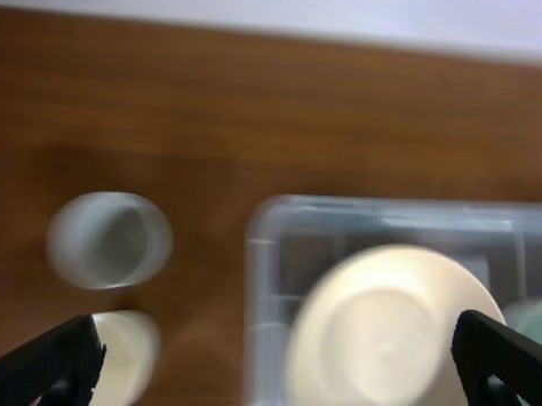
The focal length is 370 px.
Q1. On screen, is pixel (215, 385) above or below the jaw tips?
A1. below

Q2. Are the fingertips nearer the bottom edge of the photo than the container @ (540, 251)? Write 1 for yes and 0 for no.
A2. 1

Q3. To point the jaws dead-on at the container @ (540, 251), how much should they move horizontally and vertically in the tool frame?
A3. 0.292m right and 0.161m down

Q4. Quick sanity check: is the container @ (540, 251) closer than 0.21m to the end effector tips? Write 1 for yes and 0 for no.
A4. 0

